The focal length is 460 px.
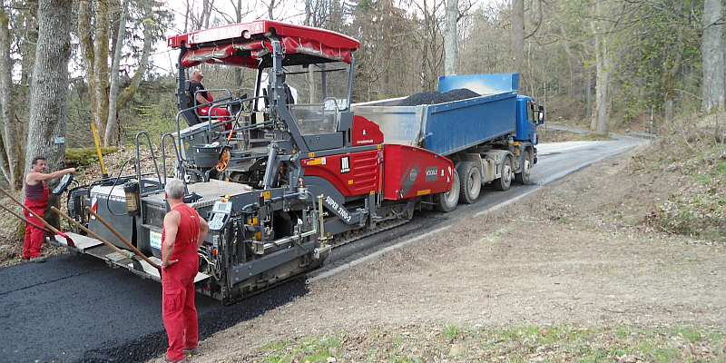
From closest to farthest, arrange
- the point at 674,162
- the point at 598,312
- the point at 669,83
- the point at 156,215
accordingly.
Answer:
the point at 598,312
the point at 156,215
the point at 674,162
the point at 669,83

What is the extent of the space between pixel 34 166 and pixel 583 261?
7552mm

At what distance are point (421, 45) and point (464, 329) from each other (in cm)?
1998

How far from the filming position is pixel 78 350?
3977mm

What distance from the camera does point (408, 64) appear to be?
77.4 ft

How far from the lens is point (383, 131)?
29.0 feet

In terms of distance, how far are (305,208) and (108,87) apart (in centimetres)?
1137

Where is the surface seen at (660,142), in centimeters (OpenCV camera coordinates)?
(801, -106, 1248)

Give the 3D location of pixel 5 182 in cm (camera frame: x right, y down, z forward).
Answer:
(-1258, 5, 1631)

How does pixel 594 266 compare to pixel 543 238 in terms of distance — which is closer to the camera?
pixel 594 266

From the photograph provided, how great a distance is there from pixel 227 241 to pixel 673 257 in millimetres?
5384

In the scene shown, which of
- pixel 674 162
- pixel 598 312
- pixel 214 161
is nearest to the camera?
pixel 598 312

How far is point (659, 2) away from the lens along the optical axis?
1309cm

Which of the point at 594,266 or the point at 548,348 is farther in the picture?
the point at 594,266

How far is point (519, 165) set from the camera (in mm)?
12086

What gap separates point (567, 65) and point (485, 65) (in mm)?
12986

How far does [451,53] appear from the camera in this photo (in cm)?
1471

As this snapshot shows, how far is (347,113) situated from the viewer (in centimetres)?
668

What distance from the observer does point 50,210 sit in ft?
23.5

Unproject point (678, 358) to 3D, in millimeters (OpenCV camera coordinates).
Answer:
(2063, 1161, 3029)

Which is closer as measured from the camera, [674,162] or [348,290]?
[348,290]

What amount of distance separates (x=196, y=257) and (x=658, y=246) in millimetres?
6046

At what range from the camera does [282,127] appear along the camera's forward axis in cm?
587
